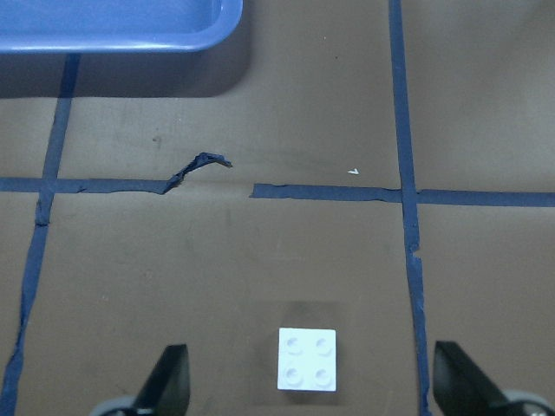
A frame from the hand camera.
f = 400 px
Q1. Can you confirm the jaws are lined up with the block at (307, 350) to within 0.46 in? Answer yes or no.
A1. no

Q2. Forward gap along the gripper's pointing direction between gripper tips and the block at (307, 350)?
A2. 57 mm

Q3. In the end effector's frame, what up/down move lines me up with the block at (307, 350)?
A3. down by 24 mm

